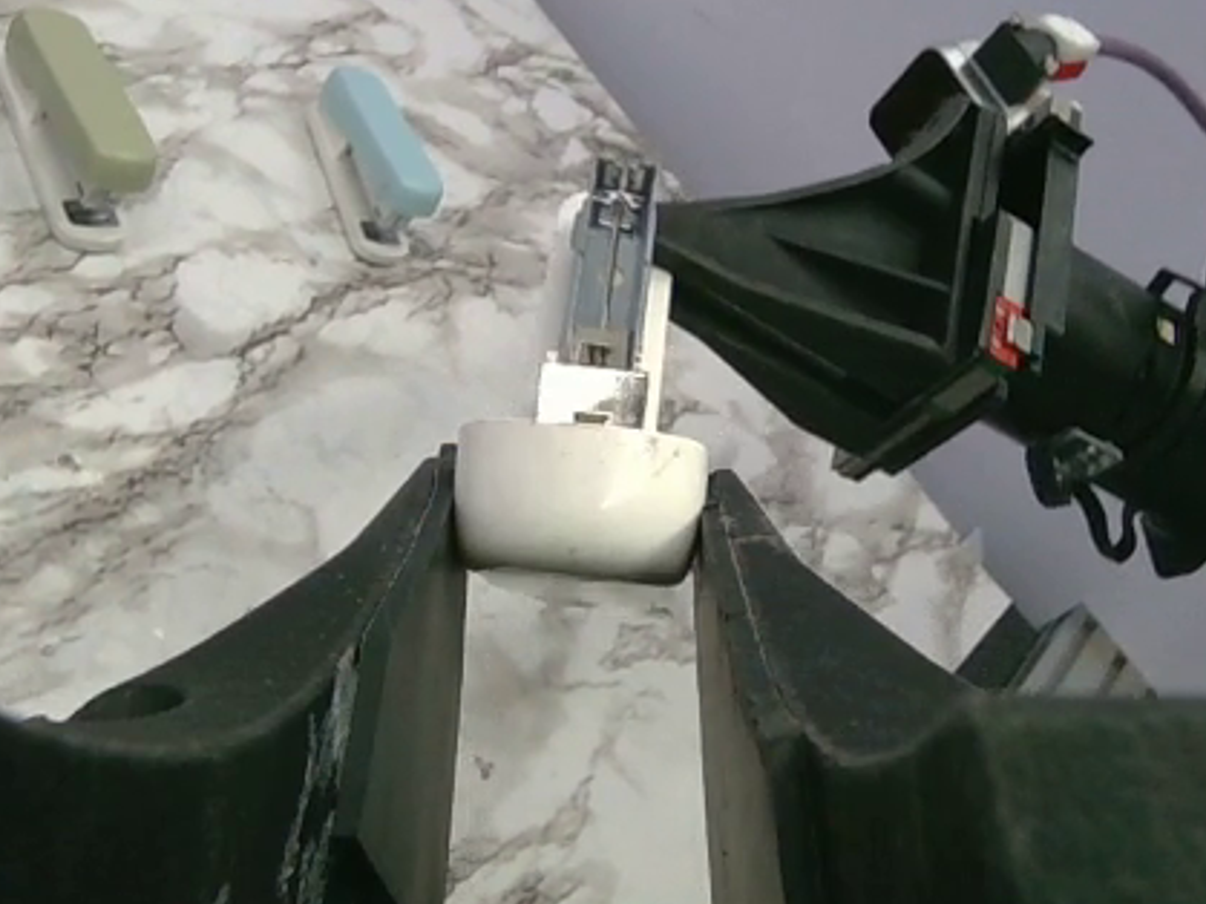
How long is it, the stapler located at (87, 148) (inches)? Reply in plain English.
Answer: The estimate for the length of the stapler located at (87, 148) is 4in.
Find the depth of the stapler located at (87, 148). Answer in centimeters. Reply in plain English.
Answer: Measured from the camera, the stapler located at (87, 148) is 42cm away.
